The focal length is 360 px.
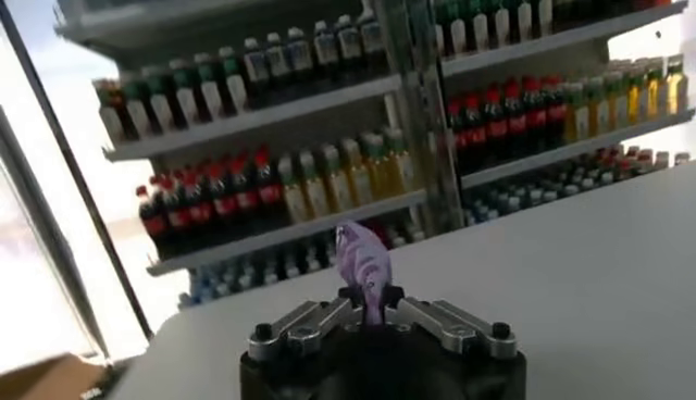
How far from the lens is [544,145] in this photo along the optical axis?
3.906ft

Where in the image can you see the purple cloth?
[361, 255]

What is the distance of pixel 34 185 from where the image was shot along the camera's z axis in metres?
1.56

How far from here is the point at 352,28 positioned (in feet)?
3.45

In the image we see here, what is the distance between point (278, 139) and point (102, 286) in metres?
1.16

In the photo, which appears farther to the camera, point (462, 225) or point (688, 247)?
point (462, 225)

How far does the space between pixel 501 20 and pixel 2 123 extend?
6.484 feet

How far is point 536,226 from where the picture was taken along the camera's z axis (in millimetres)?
563

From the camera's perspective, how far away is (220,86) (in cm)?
104.2

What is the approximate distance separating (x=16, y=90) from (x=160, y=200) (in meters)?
1.03

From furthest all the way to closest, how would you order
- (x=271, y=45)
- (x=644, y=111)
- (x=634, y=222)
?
(x=644, y=111)
(x=271, y=45)
(x=634, y=222)

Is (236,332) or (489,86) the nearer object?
(236,332)

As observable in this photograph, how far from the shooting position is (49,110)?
0.87 m

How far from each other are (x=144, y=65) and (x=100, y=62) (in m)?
0.30

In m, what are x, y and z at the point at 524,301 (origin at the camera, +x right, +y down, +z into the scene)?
(0.199, 0.108, 0.401)

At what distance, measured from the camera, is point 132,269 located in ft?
5.54

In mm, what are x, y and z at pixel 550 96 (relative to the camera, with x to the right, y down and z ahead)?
(655, -355, 1151)

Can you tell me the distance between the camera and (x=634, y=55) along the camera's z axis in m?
1.51
